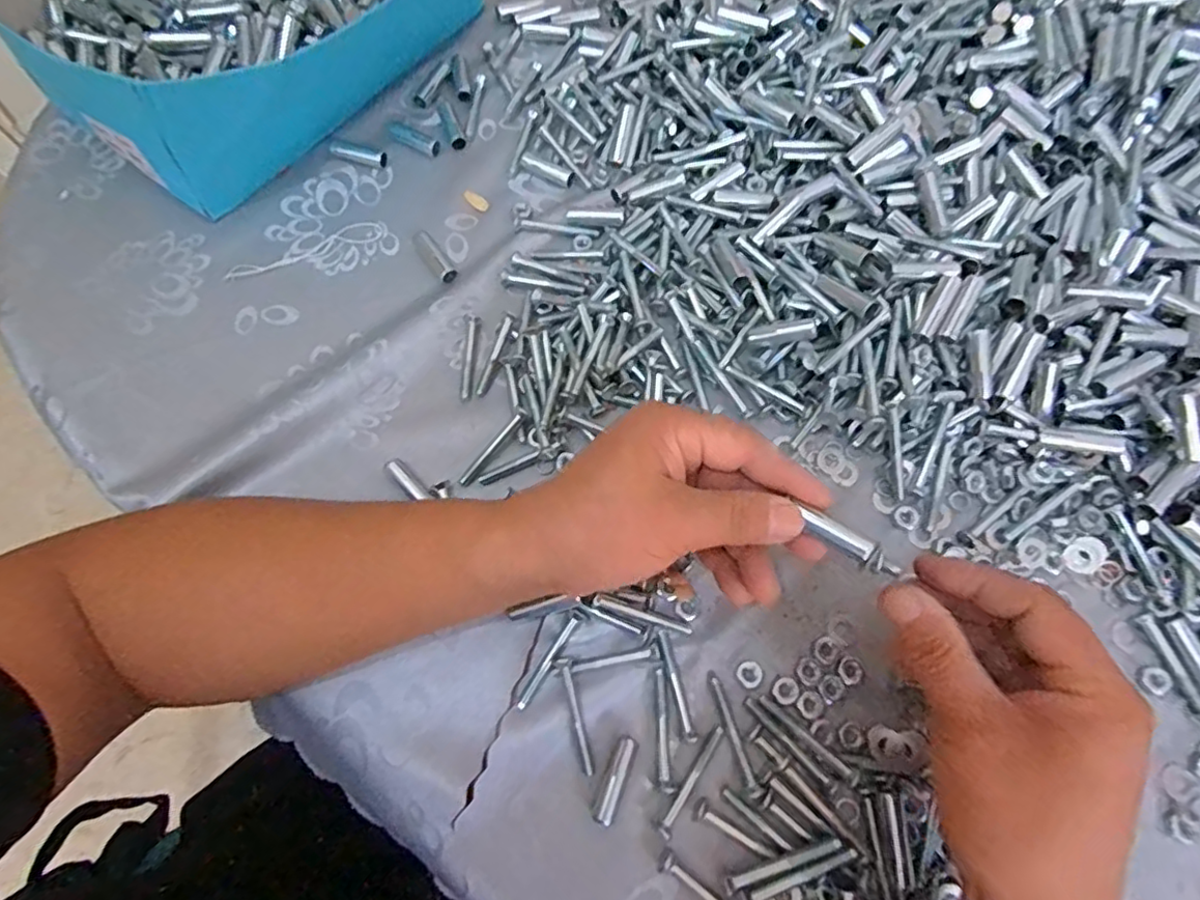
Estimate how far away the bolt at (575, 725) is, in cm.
31.9
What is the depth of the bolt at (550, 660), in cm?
32.8
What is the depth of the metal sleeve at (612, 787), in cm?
30.9
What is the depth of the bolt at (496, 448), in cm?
37.0
